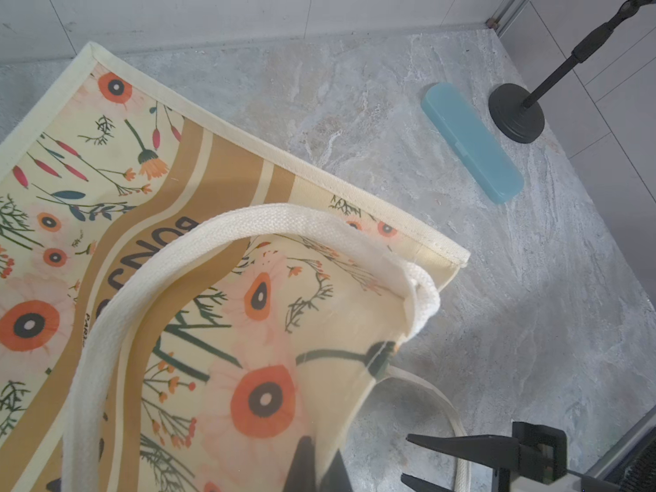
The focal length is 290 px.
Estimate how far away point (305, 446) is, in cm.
8.6
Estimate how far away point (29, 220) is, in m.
0.276
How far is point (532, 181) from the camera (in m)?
0.520
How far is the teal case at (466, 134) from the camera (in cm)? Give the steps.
True size ~ 21.8 cm
Edges: (430, 87), (513, 196)
Size in the image = sqrt((513 - 430)**2 + (196 - 87)**2) = 137 px
Distance = focal length * true size / size in the image = 290 * 21.8 / 137 = 46.1 cm
